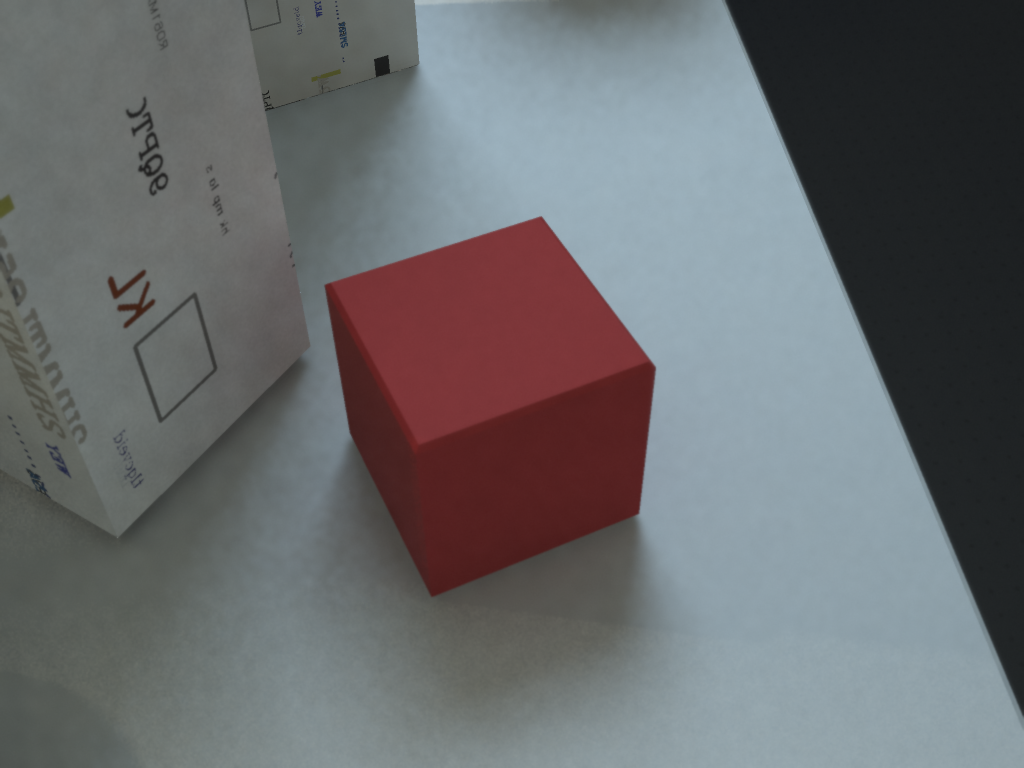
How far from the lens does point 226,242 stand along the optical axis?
242 millimetres

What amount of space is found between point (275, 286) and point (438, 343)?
0.056m

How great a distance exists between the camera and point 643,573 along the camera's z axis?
0.246 meters

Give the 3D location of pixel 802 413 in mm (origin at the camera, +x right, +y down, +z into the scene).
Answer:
(66, 7, 274)

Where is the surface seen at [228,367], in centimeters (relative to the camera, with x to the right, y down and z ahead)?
(-6.1, -0.4, 25.9)

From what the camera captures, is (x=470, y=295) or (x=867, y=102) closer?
(x=470, y=295)

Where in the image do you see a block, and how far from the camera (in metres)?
[492,400], 0.214 metres

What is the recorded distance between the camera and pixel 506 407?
0.699 feet

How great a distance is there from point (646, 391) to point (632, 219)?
0.347ft

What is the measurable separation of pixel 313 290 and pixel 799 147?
1.310 m

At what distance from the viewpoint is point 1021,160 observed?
4.903 ft

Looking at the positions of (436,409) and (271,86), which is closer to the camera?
(436,409)

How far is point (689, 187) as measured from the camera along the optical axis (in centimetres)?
32.9

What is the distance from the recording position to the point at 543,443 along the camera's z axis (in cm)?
22.2

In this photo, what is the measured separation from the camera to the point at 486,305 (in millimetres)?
231

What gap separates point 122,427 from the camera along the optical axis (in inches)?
9.29

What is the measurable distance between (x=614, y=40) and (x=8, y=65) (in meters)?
0.233
